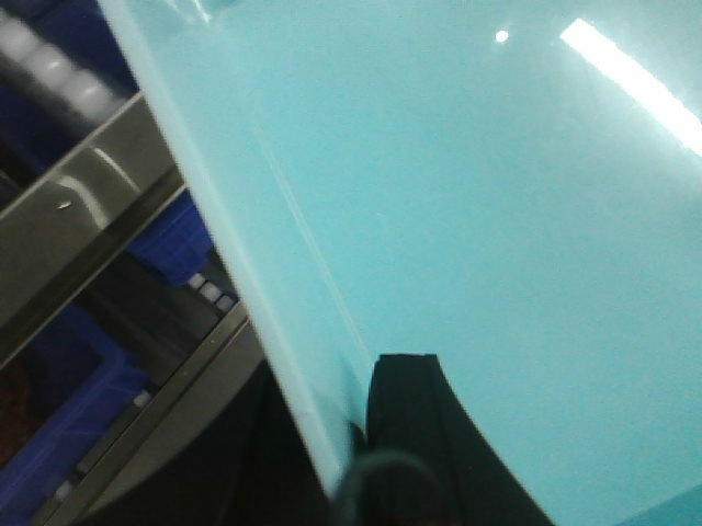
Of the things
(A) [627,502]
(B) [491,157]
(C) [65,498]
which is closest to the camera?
(A) [627,502]

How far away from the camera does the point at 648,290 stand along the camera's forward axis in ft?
0.590

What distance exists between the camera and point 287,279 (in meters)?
0.128

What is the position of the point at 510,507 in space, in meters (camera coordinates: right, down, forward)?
(0.021, 0.033, 0.067)

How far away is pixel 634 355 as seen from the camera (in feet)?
0.568

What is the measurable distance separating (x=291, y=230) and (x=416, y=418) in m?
0.085

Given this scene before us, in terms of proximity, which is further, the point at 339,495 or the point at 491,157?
the point at 491,157

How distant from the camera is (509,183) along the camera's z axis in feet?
0.619

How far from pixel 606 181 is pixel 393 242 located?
7.9 centimetres

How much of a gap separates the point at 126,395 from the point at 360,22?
710 millimetres

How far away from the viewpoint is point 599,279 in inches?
7.12

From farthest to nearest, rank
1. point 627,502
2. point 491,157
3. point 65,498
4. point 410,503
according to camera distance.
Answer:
point 65,498 → point 491,157 → point 627,502 → point 410,503

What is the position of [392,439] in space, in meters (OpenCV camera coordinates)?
(0.008, 0.030, 0.081)

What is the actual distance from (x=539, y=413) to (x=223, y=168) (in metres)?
0.117

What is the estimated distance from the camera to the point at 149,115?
0.343 meters

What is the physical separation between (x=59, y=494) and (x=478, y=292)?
0.795 meters

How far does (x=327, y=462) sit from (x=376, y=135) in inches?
5.17

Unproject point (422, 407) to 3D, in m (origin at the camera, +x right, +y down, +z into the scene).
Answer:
(0.014, 0.027, 0.089)

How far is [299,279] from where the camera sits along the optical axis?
0.139 metres

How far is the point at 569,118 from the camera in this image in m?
0.194

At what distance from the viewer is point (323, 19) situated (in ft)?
0.665
